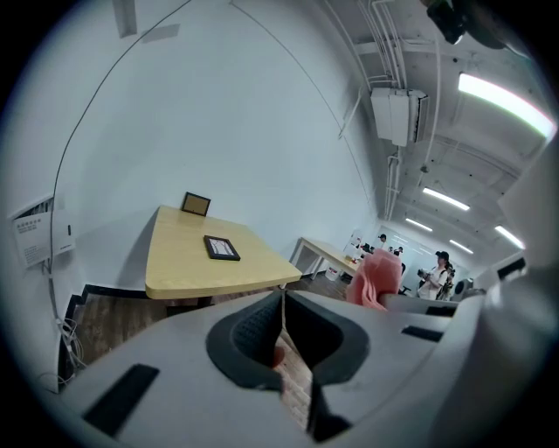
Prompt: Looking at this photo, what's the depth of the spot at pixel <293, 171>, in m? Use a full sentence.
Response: Measured from the camera, the spot at pixel <293, 171> is 1.102 m away.

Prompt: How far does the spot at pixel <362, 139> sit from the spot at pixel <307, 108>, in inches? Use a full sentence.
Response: The direct distance between the spot at pixel <307, 108> and the spot at pixel <362, 139> works out to 56.5 in.

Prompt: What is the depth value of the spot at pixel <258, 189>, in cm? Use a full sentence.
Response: Measured from the camera, the spot at pixel <258, 189> is 95.3 cm away.

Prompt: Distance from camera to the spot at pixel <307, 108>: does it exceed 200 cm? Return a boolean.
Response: False

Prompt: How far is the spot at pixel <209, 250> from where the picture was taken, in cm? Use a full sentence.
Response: Looking through the camera, the spot at pixel <209, 250> is about 41.2 cm away.

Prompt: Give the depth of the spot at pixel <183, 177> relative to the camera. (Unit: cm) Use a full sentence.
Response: The spot at pixel <183, 177> is at a depth of 60.7 cm.

